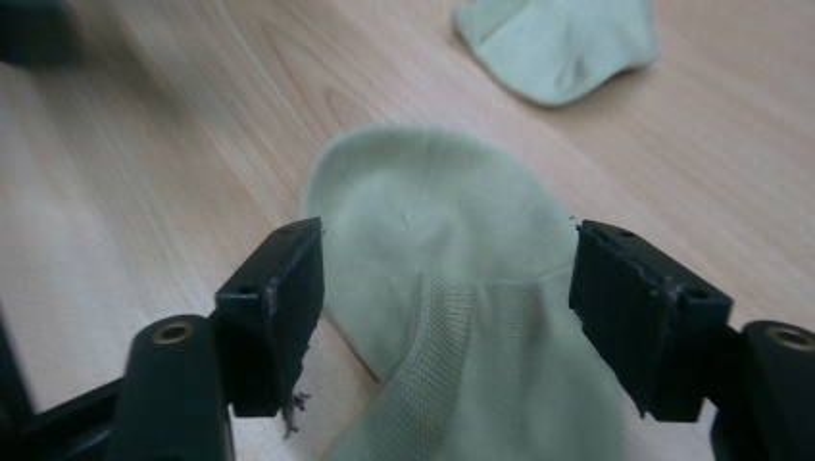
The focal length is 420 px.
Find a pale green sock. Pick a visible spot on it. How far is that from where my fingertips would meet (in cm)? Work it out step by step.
Where the fingertips would meet: pixel (439, 254), depth: about 11.2 cm
Pale green sock: pixel (550, 45), depth: about 16.3 cm
Ahead = object depth - fingertip depth = 16.3 - 11.2 = 5.1 cm
Right of the fingertips: about 4.8 cm
Down from the fingertips: about -7.9 cm
Straight-line distance = sqrt(ahead^2 + right^2 + down^2) = sqrt(5.1^2 + 4.8^2 + (-7.9)^2) = 10.6 cm
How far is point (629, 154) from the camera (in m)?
0.148
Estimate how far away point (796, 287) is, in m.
0.127
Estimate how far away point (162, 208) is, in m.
0.139
